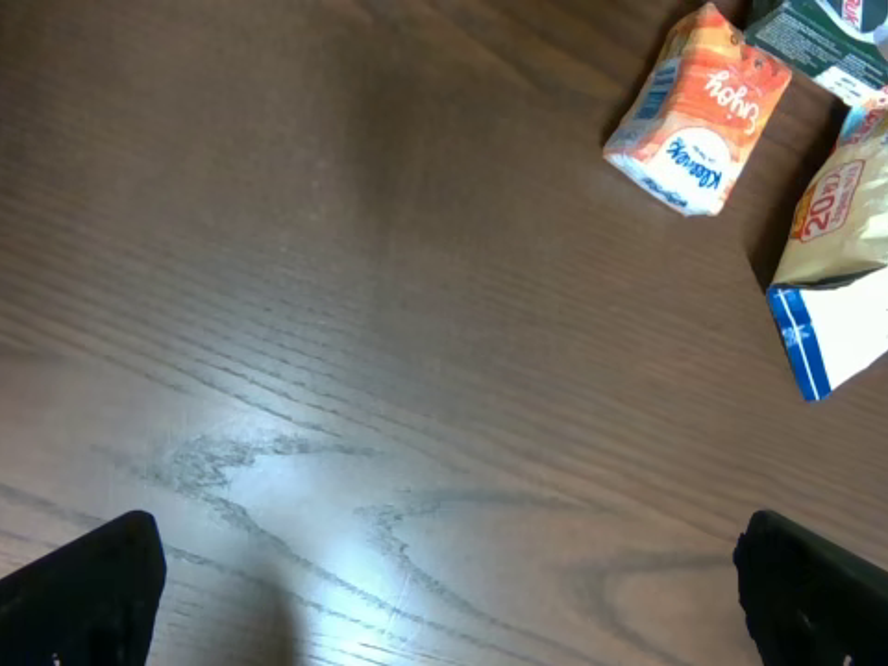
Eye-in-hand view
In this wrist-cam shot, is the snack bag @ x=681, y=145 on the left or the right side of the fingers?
Right
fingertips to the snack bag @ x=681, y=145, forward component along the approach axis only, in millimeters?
186 mm
